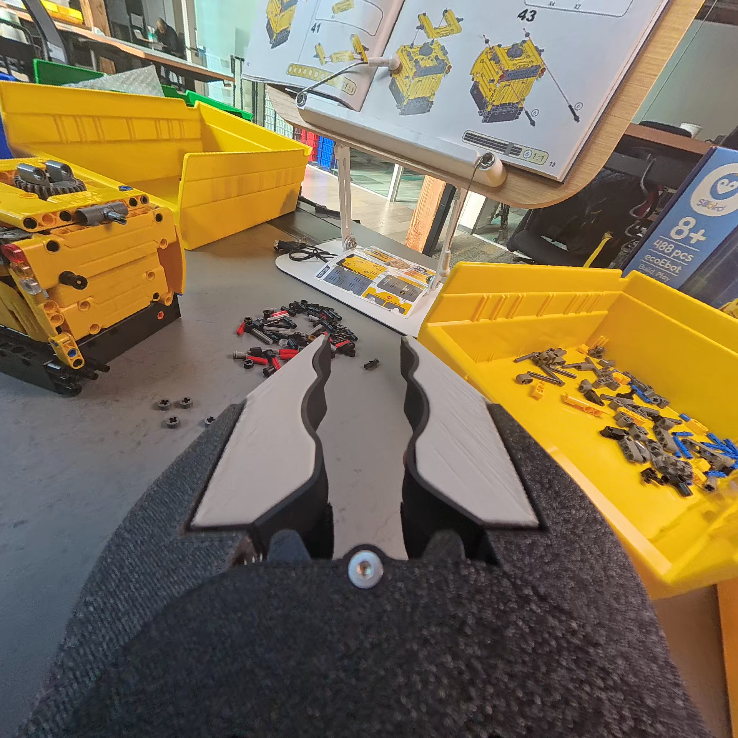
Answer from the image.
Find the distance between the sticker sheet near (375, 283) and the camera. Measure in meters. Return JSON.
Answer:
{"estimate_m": 0.386}
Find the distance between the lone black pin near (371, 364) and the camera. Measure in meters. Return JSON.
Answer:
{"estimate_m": 0.276}
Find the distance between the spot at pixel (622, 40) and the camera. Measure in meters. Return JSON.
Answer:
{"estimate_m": 0.213}
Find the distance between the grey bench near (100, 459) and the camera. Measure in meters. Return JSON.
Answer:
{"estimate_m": 0.169}
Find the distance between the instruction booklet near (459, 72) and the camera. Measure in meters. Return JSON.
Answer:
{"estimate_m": 0.251}
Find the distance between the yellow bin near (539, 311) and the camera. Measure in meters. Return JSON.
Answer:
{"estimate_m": 0.317}
